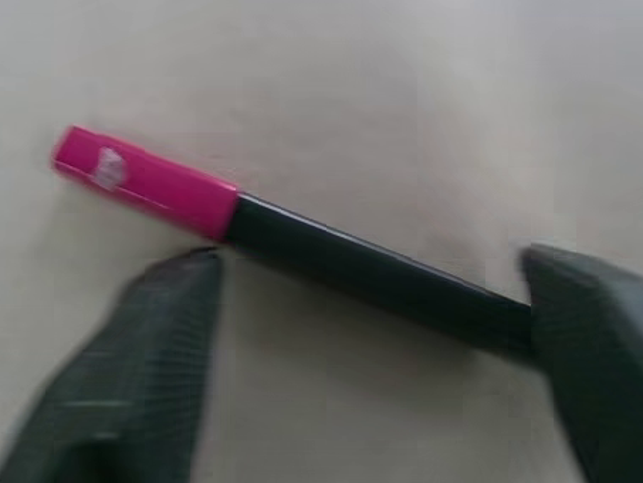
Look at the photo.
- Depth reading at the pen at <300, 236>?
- It's roughly 9.8 centimetres from the lens.
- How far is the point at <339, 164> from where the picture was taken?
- I'd say 11.0 centimetres.
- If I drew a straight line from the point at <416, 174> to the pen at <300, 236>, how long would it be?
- Close to 2.9 centimetres.
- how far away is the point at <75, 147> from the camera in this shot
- 10.1 centimetres, roughly.
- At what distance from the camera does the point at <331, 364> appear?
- Estimated at 9.8 centimetres.
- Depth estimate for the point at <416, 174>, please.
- That's 11.1 centimetres.
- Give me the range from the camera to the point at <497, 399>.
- 9.6 centimetres or so.
